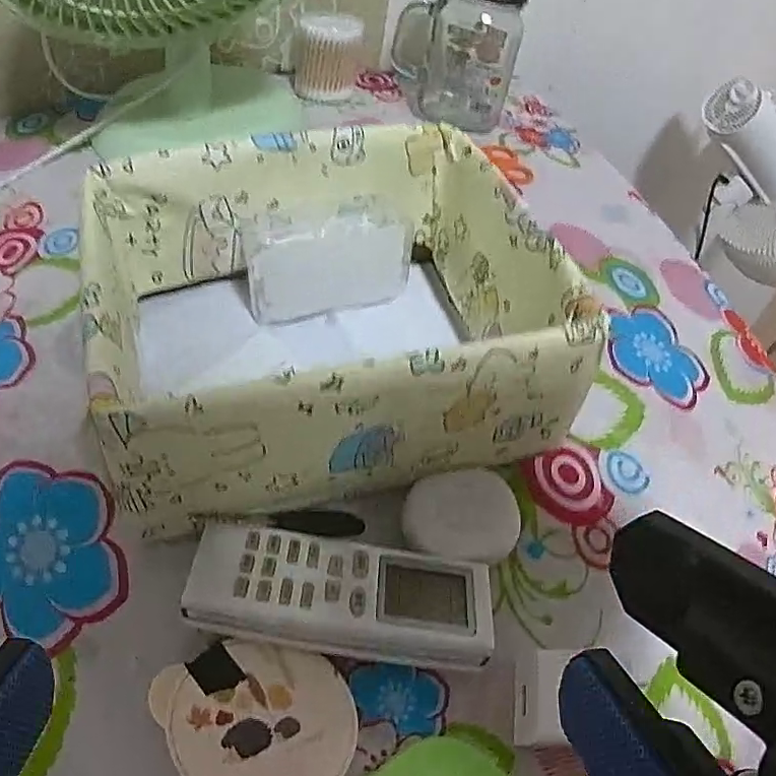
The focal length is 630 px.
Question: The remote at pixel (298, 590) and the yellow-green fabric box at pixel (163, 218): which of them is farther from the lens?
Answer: the yellow-green fabric box

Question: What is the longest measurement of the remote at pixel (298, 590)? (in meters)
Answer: approx. 0.119 meters

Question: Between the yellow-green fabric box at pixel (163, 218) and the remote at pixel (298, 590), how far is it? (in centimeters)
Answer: approx. 19.0 centimeters

